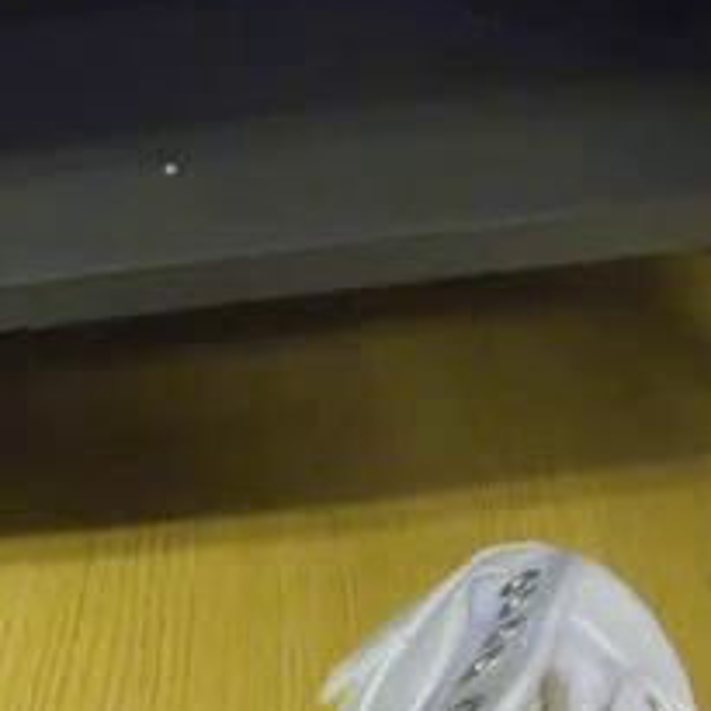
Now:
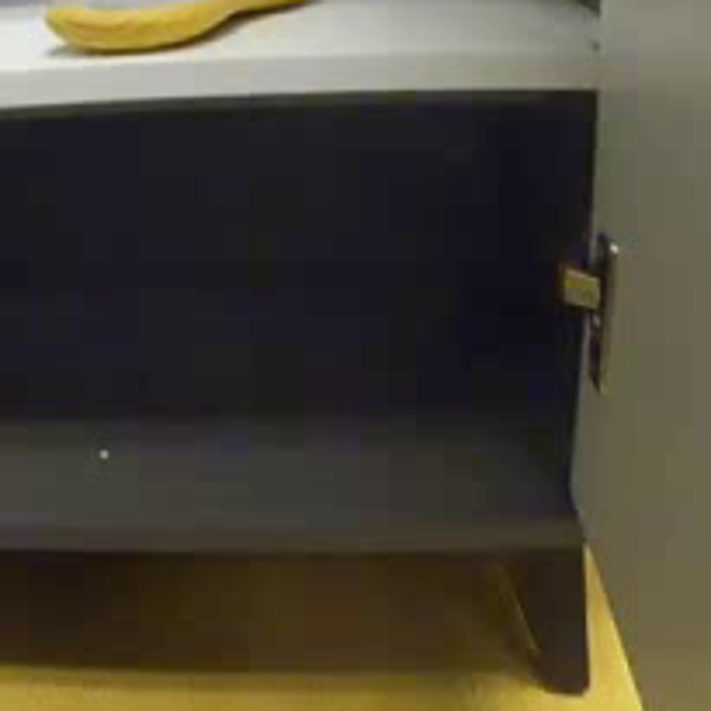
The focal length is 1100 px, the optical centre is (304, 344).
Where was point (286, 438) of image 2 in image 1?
[438, 139]
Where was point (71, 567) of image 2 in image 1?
[109, 394]
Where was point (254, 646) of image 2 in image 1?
[409, 466]
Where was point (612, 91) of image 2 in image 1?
out of view
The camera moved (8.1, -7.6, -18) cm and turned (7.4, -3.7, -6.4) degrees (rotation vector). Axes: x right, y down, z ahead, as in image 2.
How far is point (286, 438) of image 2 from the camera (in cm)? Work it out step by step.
Same point in image 1: (438, 139)
Lens distortion: too large to triangulate
Depth ≈ 53.5 cm
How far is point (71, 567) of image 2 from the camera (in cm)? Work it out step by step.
Same point in image 1: (109, 394)
Lens distortion: too large to triangulate
Depth ≈ 63.5 cm
